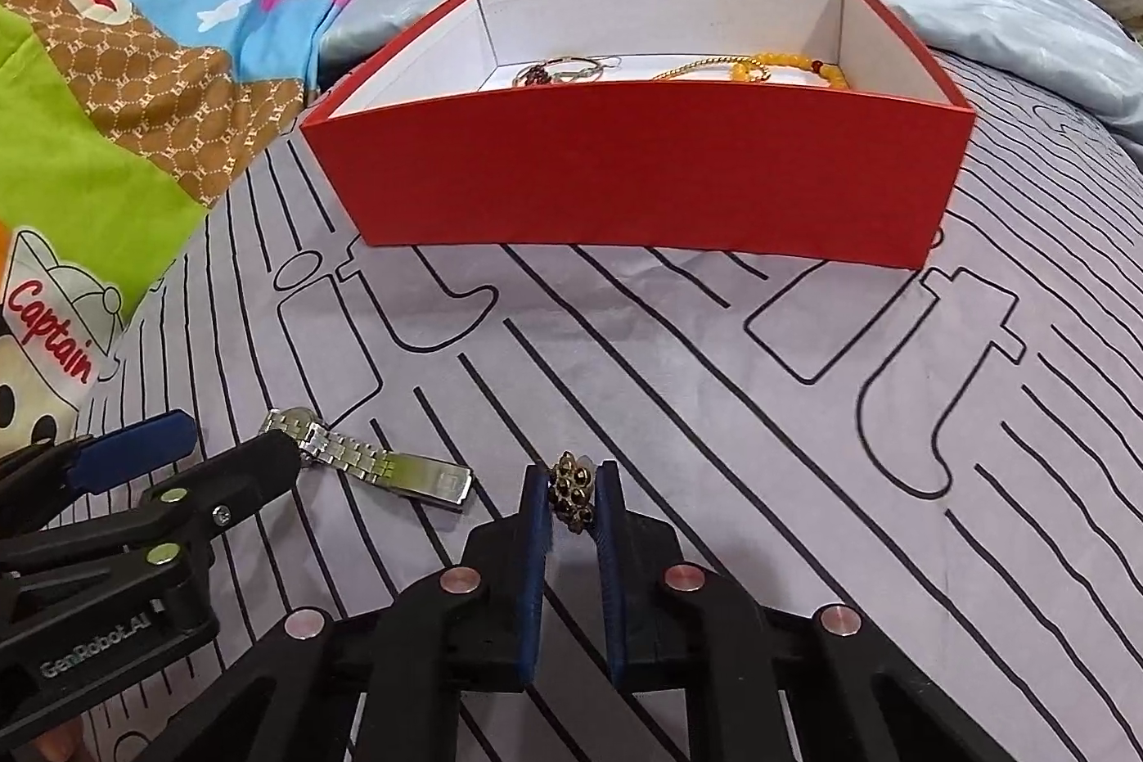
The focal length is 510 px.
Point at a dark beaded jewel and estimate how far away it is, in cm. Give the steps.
Pixel: (570, 490)
Endpoints: (569, 529), (572, 453)
Apparent size = sqrt((572 - 569)^2 + (529 - 453)^2) = 76 px
Physical size ≈ 2.0 cm
Distance from the camera = focal length * physical size / apparent size = 510 * 2.0 / 76 = 13.4 cm
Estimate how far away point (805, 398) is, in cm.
13.3
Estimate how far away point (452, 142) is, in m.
0.150
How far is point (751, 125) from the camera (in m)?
0.123
